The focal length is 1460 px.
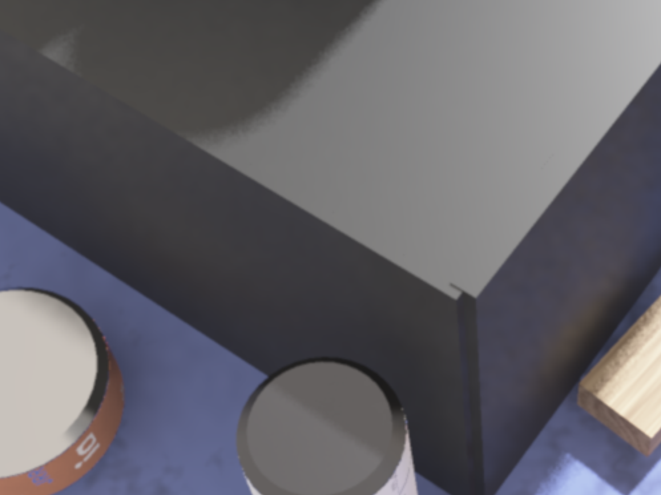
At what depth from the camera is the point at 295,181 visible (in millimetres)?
455

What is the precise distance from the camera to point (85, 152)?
0.541 meters

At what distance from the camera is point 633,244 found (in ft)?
1.817

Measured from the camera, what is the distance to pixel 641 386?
567 millimetres

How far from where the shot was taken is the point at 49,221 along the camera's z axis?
64.2 cm

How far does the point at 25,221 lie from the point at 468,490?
24.3 cm

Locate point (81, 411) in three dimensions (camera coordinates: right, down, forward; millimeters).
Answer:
(-97, 64, 571)

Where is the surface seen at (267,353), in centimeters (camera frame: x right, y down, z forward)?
(-2.5, 4.2, 58.4)

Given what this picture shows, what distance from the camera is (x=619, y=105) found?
0.456m

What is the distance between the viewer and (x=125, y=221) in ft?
1.879

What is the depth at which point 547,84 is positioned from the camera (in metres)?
0.464

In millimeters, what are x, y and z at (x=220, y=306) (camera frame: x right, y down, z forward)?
(-44, 23, 578)

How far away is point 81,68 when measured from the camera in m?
0.488
